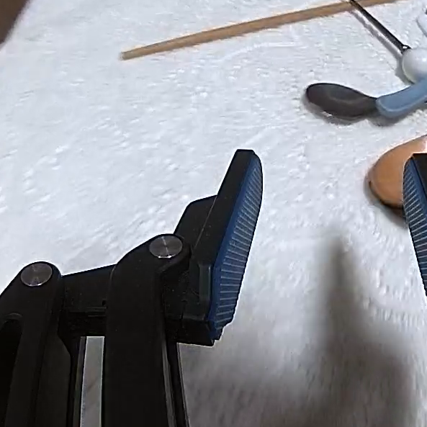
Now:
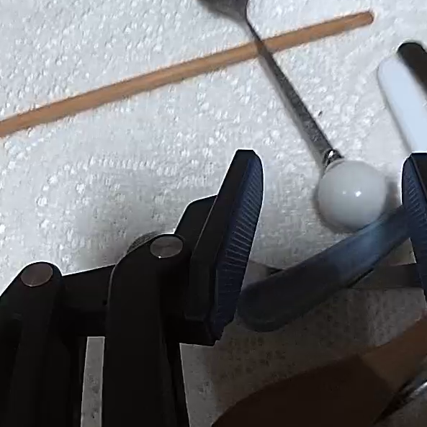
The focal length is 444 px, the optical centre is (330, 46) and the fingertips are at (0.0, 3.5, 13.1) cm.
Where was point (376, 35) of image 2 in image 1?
[412, 4]
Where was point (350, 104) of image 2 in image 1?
[404, 33]
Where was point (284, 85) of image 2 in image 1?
[371, 20]
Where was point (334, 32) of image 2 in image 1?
[389, 1]
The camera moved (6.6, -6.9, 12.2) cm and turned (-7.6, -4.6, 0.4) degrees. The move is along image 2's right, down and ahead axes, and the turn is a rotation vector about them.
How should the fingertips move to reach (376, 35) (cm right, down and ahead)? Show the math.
Same point in image 1: (412, 4)
Lens distortion: small
Corrected for the turn = (412, 4) rotated by (7.6, 4.6, -0.4) degrees = (451, -59)
Parallax in y = -59 - 35 = -94 px
Pixels from centre = -59 - 46 = -105 px
Depth = (focal length * move down - pixels from centre * move ahead) / parallax = (444 * (-6.9) - (-105) * 12.2) / (-94) = (-3063.6 - (-1281)) / (-94) = -1782.6 / (-94) = 19.0 cm
Right of the camera = (x - centre x) * depth / focal length = (376 - 330) * 19.0 / 444 = 2.0 cm
Down from the camera = (y - centre y) * depth / focal length = (35 - 46) * 19.0 / 444 = -0.5 cm
Offset = (right, down, depth) - fingertips = (2.0, -0.5, 19.0) - (0.0, 3.5, 13.1) = (2.0, -4.0, 5.9) cm
Between the fingers? no
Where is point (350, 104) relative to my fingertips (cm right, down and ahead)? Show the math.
Same point in image 1: (404, 33)
Lens distortion: small
Corrected for the turn = (404, 33) rotated by (7.6, 4.6, -0.4) degrees = (442, -28)
Parallax in y = -28 - 104 = -132 px
Pixels from centre = -28 - 46 = -74 px
Depth = (focal length * move down - pixels from centre * move ahead) / parallax = (444 * (-6.9) - (-74) * 12.2) / (-132) = (-3063.6 - (-902.8)) / (-132) = -2160.8 / (-132) = 16.4 cm
Right of the camera = (x - centre x) * depth / focal length = (350 - 330) * 16.4 / 444 = 0.7 cm
Down from the camera = (y - centre y) * depth / focal length = (104 - 46) * 16.4 / 444 = 2.1 cm
Offset = (right, down, depth) - fingertips = (0.7, 2.1, 16.4) - (0.0, 3.5, 13.1) = (0.7, -1.4, 3.3) cm
Between the fingers? no
